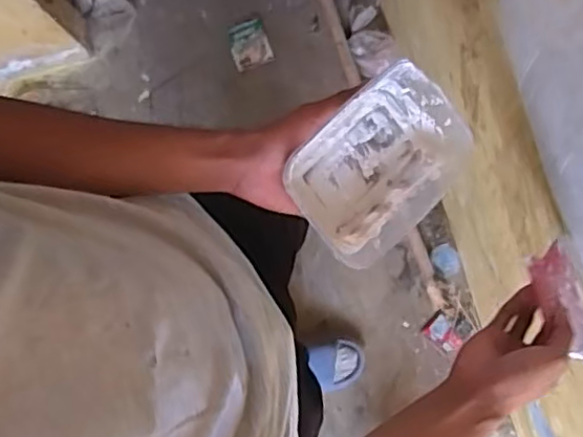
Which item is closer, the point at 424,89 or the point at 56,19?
the point at 424,89

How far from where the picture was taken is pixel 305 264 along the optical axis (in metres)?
1.478

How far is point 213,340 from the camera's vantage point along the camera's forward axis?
17.46 inches

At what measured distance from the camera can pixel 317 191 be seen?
58.4 centimetres

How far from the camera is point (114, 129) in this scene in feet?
1.659

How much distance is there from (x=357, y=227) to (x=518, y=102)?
0.823 feet

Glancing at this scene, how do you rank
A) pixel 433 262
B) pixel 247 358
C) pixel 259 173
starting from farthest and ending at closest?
pixel 433 262, pixel 259 173, pixel 247 358

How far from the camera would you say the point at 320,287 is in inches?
57.19

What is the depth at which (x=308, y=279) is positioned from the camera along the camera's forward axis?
1466 mm

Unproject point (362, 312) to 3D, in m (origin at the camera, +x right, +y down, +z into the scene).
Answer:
(0.158, 0.207, 1.430)

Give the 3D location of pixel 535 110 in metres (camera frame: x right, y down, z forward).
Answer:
(0.248, -0.110, 0.633)

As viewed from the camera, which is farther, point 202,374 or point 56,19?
point 56,19

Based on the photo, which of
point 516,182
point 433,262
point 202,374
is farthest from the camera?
point 433,262

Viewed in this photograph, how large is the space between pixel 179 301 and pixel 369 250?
7.41 inches

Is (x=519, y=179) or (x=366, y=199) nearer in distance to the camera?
(x=366, y=199)

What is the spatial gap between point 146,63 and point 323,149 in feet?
3.879

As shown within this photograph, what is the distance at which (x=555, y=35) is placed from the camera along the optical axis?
0.534m

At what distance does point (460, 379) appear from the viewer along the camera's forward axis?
1.738ft

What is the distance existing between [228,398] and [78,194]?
17.4 centimetres

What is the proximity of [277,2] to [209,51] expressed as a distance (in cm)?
20.9

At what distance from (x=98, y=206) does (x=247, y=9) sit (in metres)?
1.229

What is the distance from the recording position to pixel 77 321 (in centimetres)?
35.9

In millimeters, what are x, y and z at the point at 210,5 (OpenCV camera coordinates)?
(-199, -528, 1607)
